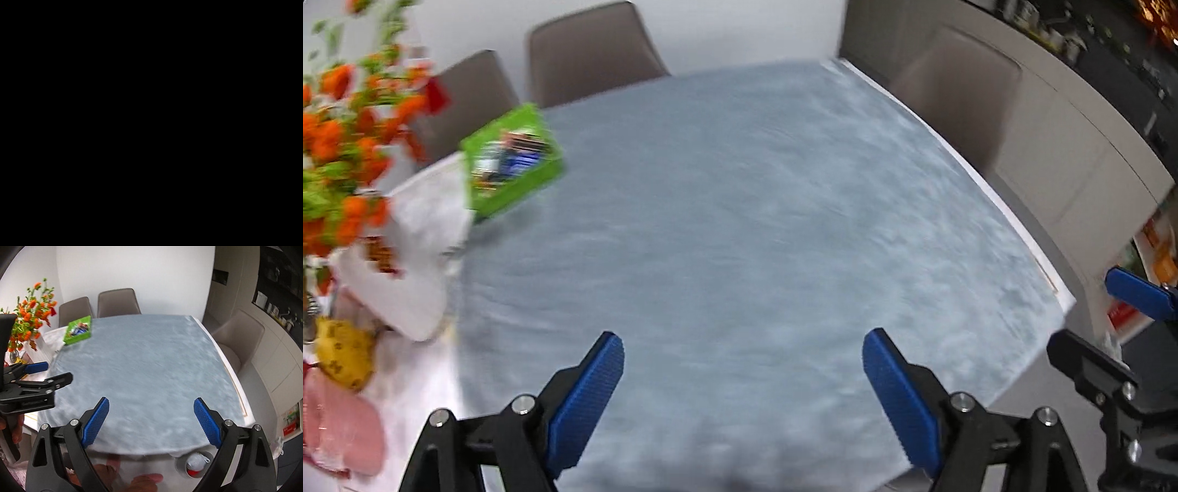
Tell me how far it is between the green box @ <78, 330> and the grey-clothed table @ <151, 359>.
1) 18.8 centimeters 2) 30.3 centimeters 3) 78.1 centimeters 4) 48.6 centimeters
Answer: 4
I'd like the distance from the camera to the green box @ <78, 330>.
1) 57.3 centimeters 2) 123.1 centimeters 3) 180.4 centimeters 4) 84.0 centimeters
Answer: 1
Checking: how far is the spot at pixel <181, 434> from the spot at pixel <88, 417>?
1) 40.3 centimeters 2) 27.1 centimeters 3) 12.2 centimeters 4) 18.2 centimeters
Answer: 2
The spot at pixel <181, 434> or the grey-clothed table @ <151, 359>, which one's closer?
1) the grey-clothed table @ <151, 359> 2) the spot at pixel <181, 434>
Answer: 2
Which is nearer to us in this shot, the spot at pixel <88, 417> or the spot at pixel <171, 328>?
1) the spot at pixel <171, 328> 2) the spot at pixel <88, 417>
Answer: 2
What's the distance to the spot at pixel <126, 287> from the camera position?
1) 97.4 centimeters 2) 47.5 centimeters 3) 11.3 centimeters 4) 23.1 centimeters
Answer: 1
